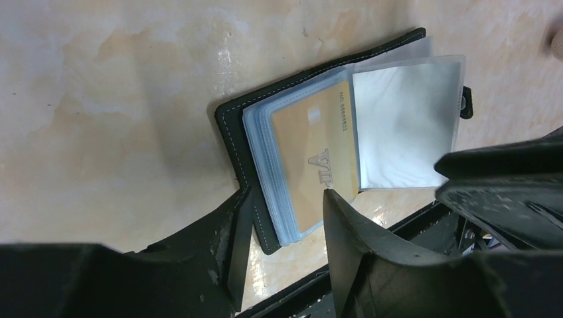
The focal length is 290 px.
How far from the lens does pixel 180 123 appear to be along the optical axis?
132 mm

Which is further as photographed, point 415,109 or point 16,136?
point 415,109

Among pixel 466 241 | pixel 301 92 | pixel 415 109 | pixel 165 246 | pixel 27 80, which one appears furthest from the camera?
pixel 466 241

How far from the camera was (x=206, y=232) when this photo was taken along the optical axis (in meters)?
0.087

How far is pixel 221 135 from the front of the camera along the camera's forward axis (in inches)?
5.73

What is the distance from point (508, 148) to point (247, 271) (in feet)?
0.545

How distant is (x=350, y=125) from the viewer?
178 mm

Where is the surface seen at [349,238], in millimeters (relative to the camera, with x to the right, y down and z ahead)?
(18, 23, 83)

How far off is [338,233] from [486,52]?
0.879 ft

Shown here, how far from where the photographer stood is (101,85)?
11.0 cm

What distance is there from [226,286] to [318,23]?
0.445 feet

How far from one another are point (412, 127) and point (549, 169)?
0.068m

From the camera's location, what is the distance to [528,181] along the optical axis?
12.1 centimetres

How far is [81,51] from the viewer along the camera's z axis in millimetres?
103

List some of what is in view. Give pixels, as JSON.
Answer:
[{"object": "empty clear sleeve", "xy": [405, 126]}]

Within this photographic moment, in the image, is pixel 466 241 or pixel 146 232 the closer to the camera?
pixel 146 232

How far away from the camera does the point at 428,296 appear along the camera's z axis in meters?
0.042

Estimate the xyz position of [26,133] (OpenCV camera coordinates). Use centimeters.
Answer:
(-9.4, -0.9, 10.3)
